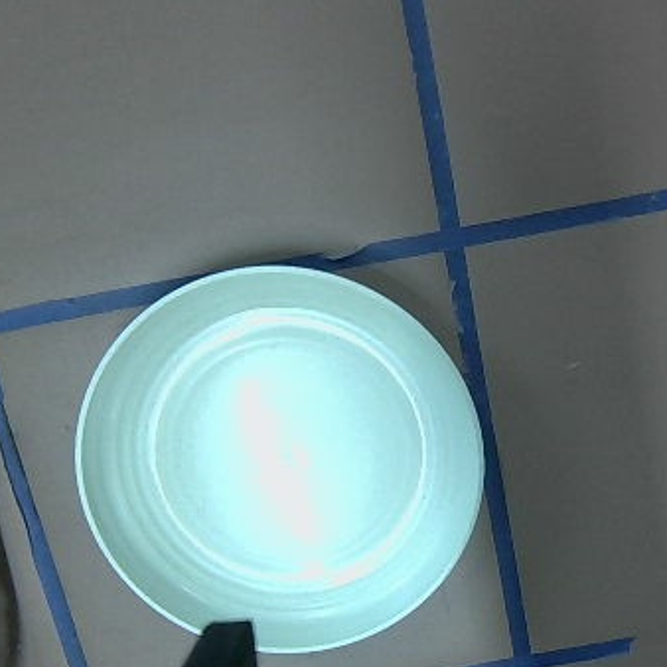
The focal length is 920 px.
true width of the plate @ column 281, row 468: 0.198m.
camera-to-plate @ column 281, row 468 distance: 0.470m.
